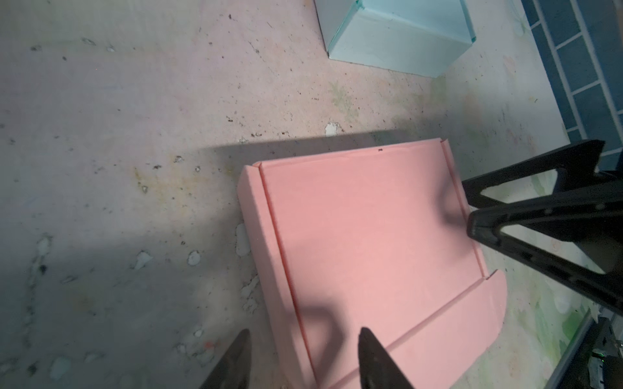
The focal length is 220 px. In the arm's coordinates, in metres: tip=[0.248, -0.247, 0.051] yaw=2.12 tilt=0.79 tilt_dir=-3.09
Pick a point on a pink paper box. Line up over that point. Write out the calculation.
Pink paper box: pixel (366, 255)
Going straight down, the gripper lands at: (301, 339)
Gap right in the image ≈ 0.037 m
Gap up in the image ≈ 0.034 m
Image right, in the arm's axes = (cos(yaw), sin(yaw)) = (cos(2.12), sin(2.12)) = (-0.522, 0.853)
Image up, in the arm's axes = (-sin(yaw), cos(yaw)) = (-0.853, -0.522)
Move = gap right × image right + gap up × image up = 0.037 × (-0.522, 0.853) + 0.034 × (-0.853, -0.522) = (-0.048, 0.014) m
New position = tip + move = (0.248, -0.247) + (-0.048, 0.014) = (0.200, -0.233) m
Distance to move = √((-0.048)² + 0.014²) = 0.050 m
Lined up to begin with (within 0.02 m)? 0.050 ≥ 0.02, so no
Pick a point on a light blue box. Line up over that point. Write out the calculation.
Light blue box: pixel (401, 35)
Going straight down, the gripper lands at: (301, 339)
Gap right in the image ≈ 0.094 m
Gap up in the image ≈ 0.202 m
Image right, in the arm's axes = (cos(yaw), sin(yaw)) = (cos(2.12), sin(2.12)) = (-0.522, 0.853)
Image up, in the arm's axes = (-sin(yaw), cos(yaw)) = (-0.853, -0.522)
Move = gap right × image right + gap up × image up = 0.094 × (-0.522, 0.853) + 0.202 × (-0.853, -0.522) = (-0.221, -0.025) m
New position = tip + move = (0.248, -0.247) + (-0.221, -0.025) = (0.027, -0.272) m
Distance to move = √((-0.221)² + (-0.025)²) = 0.222 m
Lined up to begin with (within 0.02 m)? 0.222 ≥ 0.02, so no
